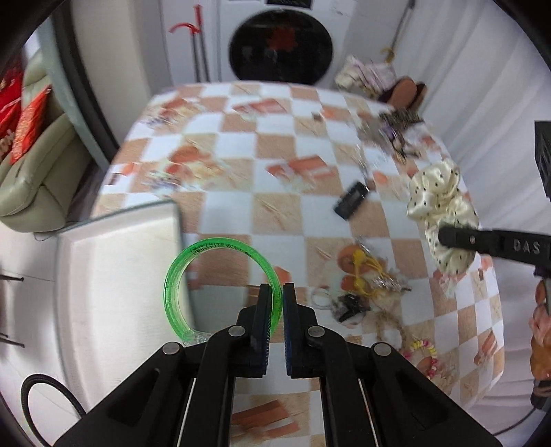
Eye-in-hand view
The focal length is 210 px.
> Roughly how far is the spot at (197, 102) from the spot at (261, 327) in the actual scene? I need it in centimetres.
45.2
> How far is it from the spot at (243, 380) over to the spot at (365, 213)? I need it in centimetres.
27.4
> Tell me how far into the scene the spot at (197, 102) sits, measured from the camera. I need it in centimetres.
36.0
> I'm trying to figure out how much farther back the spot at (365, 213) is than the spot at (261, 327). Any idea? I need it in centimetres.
21.3
